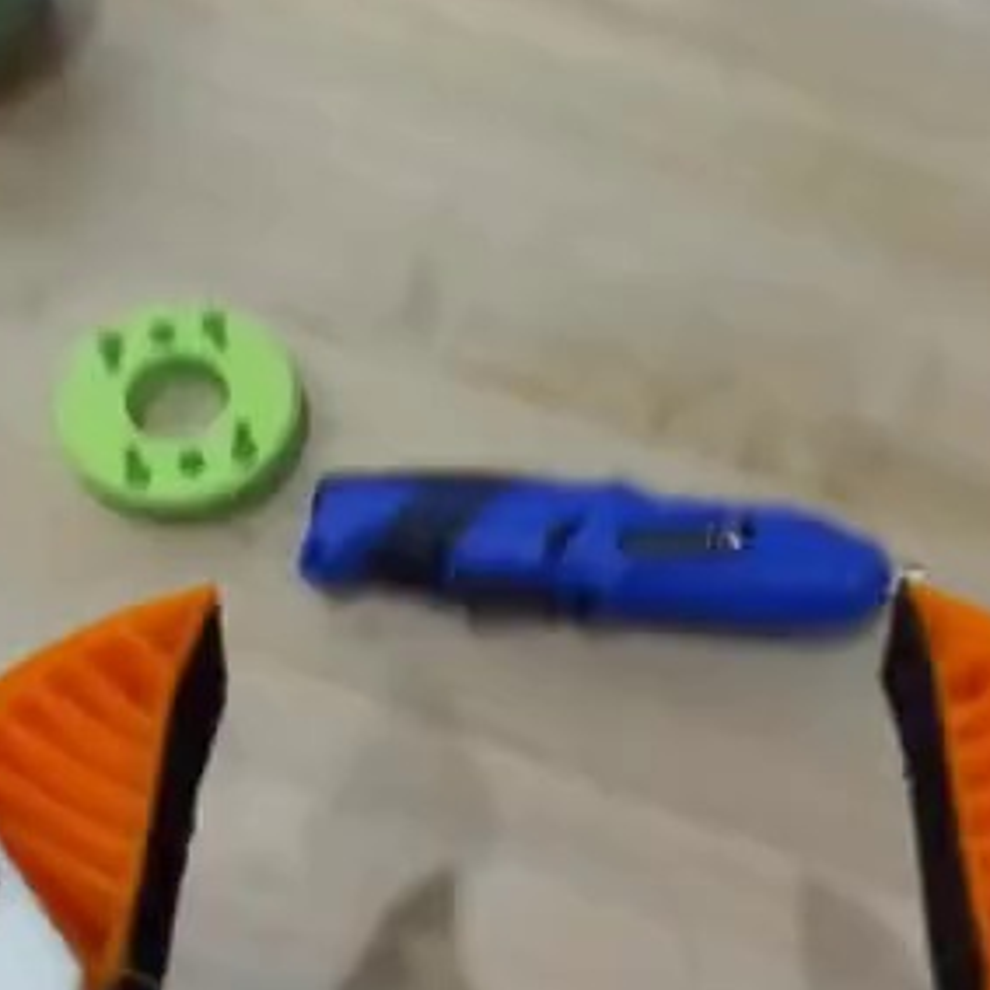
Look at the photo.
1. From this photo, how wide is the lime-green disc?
8.9 centimeters
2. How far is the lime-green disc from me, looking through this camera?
46.0 centimeters
